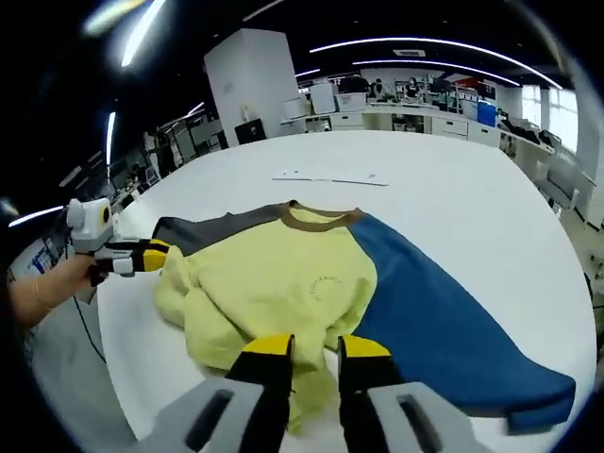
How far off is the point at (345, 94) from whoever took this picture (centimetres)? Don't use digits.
one hundred seventy-eight centimetres

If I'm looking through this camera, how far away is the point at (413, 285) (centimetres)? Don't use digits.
eighteen centimetres

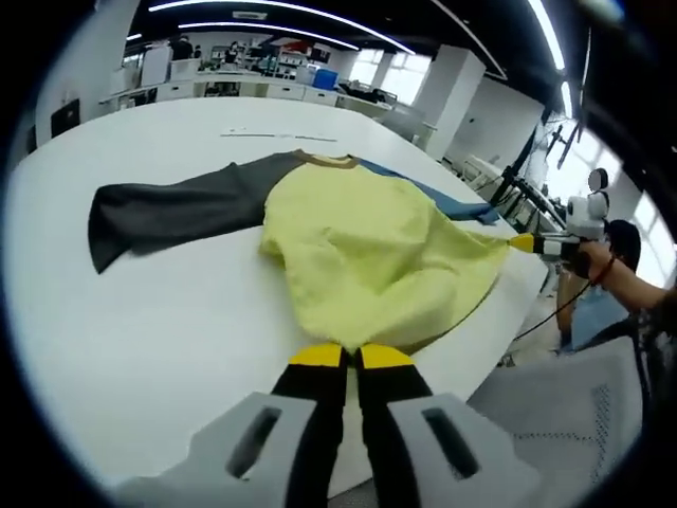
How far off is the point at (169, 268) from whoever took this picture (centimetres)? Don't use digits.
sixteen centimetres

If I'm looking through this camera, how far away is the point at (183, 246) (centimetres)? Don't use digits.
eighteen centimetres

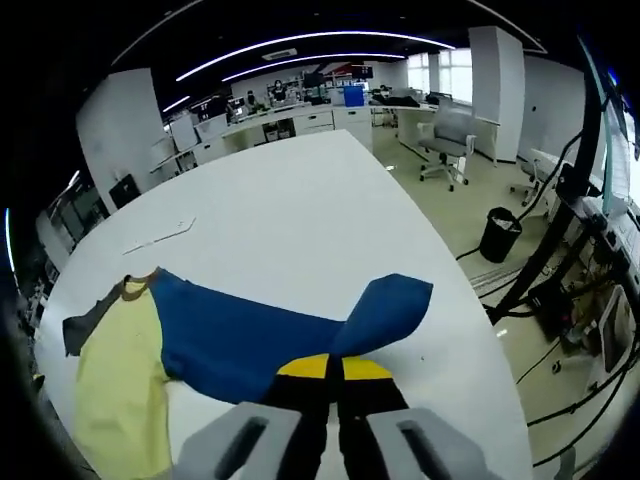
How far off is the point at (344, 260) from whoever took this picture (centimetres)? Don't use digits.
twenty-six centimetres

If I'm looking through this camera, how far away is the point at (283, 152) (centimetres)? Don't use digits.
sixty-two centimetres

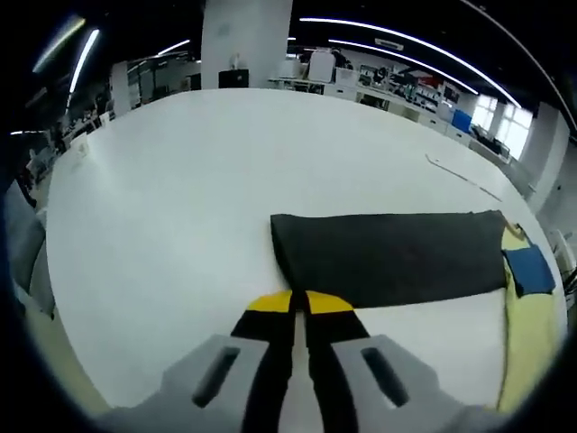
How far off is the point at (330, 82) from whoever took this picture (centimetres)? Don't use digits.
one hundred eighty-nine centimetres

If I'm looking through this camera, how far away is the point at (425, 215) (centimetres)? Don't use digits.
twenty centimetres

